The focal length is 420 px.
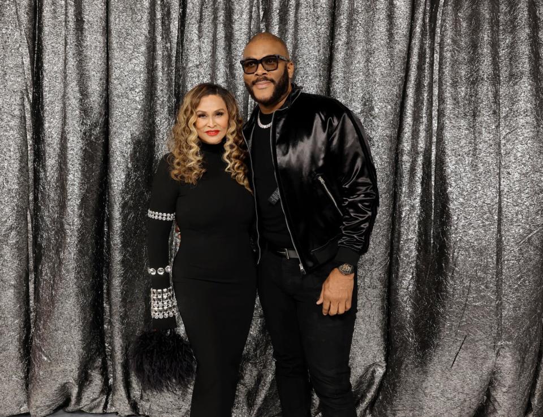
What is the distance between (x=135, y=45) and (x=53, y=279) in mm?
1371

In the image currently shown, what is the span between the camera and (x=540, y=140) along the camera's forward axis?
2123mm

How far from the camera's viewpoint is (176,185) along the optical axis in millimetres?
1756

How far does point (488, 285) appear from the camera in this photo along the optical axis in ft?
7.19

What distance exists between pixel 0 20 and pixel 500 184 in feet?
9.22

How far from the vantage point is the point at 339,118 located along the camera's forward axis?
1.71 metres

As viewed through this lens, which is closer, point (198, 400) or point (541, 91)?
point (198, 400)

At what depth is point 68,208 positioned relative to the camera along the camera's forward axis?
2311 millimetres

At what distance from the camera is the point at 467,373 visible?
223 cm

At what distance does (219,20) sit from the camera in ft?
7.47

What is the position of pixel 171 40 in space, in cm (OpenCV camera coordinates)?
(-55, -92, 230)

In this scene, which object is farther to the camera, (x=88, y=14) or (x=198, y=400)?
(x=88, y=14)

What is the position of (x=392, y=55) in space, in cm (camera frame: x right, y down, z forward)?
(63, -79, 217)

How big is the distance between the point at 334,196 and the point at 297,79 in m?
0.83

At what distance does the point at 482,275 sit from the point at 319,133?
122 cm

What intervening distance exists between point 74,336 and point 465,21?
8.85 ft

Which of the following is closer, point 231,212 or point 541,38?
point 231,212

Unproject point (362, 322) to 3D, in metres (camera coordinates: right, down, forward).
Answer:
(0.51, 0.64, 2.34)

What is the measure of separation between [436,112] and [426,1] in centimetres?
57

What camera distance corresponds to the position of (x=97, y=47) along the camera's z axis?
2281mm

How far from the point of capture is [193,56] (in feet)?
7.54
